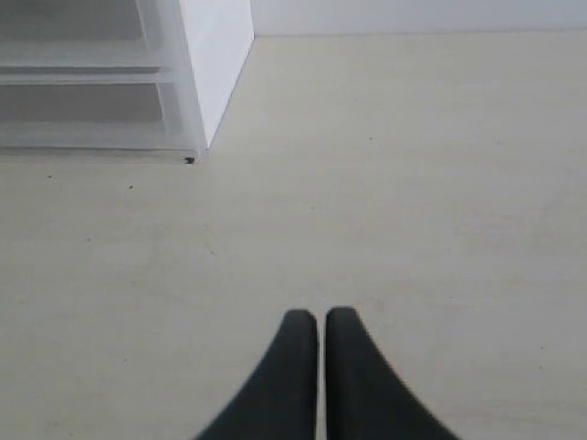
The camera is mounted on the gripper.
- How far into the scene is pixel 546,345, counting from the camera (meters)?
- roughly 0.319 meters
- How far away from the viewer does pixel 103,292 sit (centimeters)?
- roughly 37.9 centimeters
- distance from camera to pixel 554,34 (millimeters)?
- roughly 630 millimeters
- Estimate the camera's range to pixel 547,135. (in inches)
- roughly 18.8 inches
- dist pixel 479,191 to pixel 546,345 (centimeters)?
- roughly 13.9 centimeters
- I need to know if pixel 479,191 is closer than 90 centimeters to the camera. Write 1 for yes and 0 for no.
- 1
